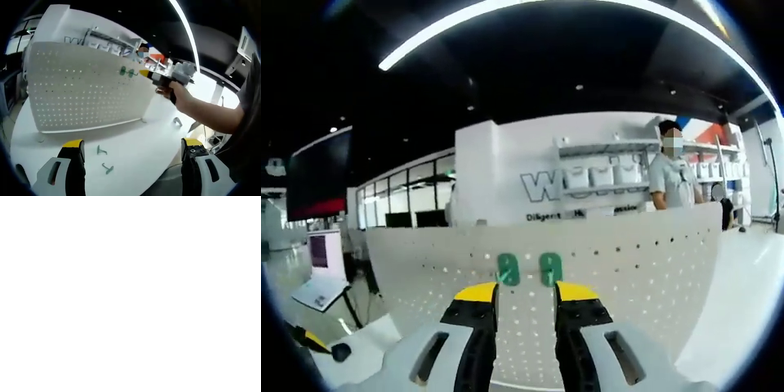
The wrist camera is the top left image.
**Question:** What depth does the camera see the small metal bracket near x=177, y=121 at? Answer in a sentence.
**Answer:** That's 0.8 m.

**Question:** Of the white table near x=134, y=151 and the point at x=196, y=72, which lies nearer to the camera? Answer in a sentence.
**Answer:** The white table near x=134, y=151 is nearer the lens.

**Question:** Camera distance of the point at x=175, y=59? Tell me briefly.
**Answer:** Looks like 4.2 m.

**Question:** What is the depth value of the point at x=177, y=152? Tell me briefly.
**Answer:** Around 0.4 m.

